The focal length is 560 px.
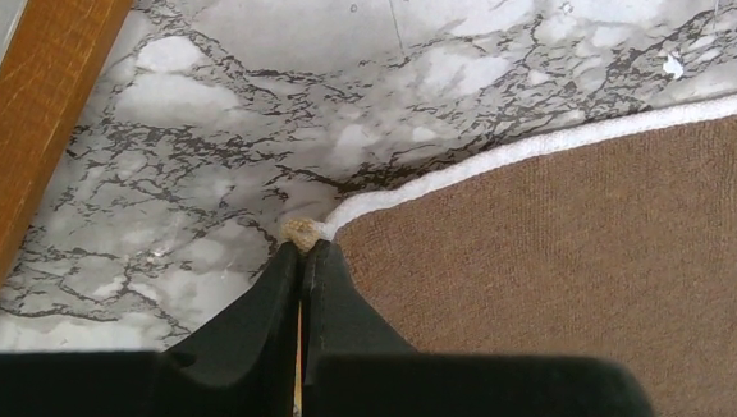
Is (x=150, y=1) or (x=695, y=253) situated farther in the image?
(x=695, y=253)

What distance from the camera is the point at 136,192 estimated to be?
168mm

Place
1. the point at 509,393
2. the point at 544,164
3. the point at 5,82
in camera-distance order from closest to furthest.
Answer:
the point at 509,393
the point at 5,82
the point at 544,164

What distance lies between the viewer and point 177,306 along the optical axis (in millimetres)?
185

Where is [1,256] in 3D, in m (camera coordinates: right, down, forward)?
(-0.098, 0.013, 0.141)

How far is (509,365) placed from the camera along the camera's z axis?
0.04 metres

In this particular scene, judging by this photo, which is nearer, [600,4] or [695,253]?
[600,4]

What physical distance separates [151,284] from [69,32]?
0.09 metres

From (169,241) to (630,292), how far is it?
0.17 meters

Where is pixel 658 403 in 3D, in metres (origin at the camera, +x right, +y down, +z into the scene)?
(0.124, 0.083, 0.248)

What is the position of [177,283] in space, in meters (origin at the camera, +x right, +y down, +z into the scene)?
(-0.064, 0.025, 0.182)

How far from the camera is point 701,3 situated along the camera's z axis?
0.18 meters

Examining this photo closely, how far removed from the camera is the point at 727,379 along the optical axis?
250mm

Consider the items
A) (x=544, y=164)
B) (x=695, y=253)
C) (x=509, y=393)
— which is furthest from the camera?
(x=695, y=253)

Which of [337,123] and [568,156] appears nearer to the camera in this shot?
[337,123]

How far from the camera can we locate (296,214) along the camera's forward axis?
0.18 metres

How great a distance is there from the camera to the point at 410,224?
19.4 centimetres

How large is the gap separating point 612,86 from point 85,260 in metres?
0.18

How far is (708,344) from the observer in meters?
0.24

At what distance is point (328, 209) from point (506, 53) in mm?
76

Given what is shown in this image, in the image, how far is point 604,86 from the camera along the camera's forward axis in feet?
0.62

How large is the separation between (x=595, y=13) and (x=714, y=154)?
0.07m

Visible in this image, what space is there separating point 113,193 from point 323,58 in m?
0.08
